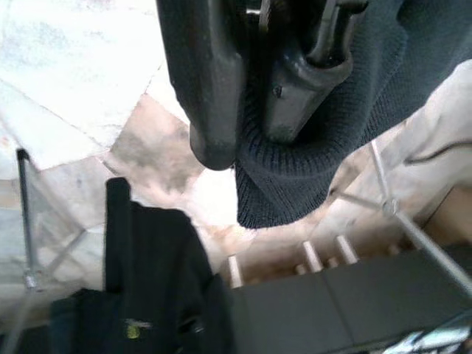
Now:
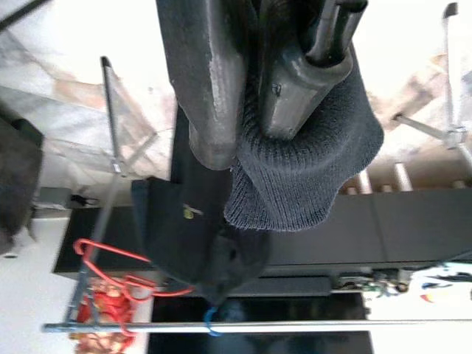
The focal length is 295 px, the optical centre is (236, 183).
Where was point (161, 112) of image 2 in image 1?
[91, 206]
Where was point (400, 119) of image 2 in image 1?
[335, 195]
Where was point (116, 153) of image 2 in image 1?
[30, 261]
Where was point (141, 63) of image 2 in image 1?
[68, 155]
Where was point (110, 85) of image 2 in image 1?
[27, 180]
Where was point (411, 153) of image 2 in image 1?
[349, 225]
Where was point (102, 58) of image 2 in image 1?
[19, 151]
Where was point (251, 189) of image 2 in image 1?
on the gripper
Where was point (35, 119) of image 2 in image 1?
out of view
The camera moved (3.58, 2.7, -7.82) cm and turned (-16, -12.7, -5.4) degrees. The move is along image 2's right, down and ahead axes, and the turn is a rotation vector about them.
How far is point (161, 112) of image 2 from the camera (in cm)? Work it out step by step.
In image 1: (91, 206)
Lens distortion: small
With the camera's turn undone = (91, 206) rotated by (16, 12.7, 5.4) degrees = (166, 114)
Disparity in x = 166 − 161 = 5 px, too small to triangulate
Depth ≈ 120.0 cm
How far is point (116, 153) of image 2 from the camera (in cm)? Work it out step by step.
In image 1: (30, 261)
Lens distortion: small
With the camera's turn undone = (30, 261) rotated by (16, 12.7, 5.4) degrees = (117, 159)
Disparity in y = 159 − 153 = 6 px, too small to triangulate
Depth ≈ 100.4 cm
